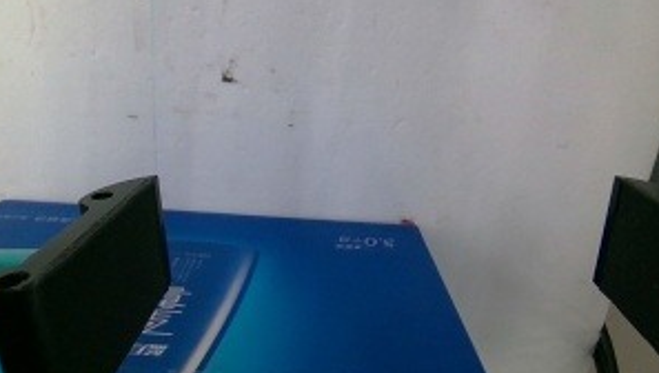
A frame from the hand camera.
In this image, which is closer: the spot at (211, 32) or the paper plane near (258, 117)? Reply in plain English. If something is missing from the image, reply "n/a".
n/a

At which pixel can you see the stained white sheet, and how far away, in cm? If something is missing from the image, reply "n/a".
(369, 63), 26 centimetres

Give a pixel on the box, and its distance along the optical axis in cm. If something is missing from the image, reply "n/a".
(313, 343), 18 centimetres

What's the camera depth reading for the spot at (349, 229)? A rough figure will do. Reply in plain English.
The spot at (349, 229) lies at roughly 28 centimetres from the camera.

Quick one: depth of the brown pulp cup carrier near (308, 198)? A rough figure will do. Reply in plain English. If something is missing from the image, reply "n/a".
n/a

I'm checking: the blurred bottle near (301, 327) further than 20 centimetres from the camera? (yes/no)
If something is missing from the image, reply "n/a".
n/a

